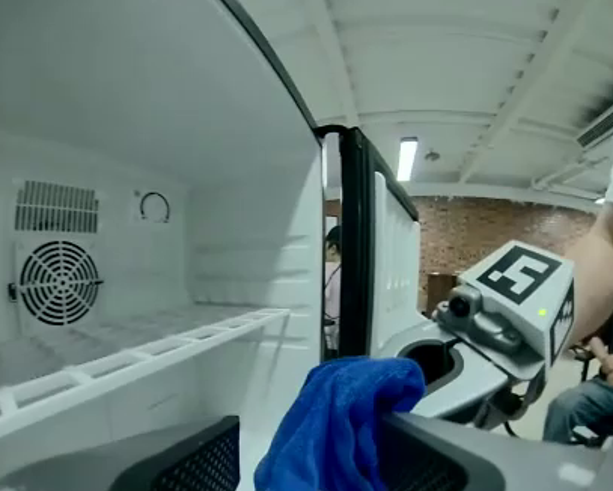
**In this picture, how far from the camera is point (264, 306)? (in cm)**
Approximately 27.0 centimetres.

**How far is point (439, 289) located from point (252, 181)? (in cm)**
Looks like 328.4 centimetres.

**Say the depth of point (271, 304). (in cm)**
Somewhere near 26.7 centimetres.

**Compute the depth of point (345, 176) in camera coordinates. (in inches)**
Roughly 10.8 inches.

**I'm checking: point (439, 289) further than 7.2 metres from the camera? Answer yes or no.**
no

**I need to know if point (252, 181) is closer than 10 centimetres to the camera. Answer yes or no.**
no

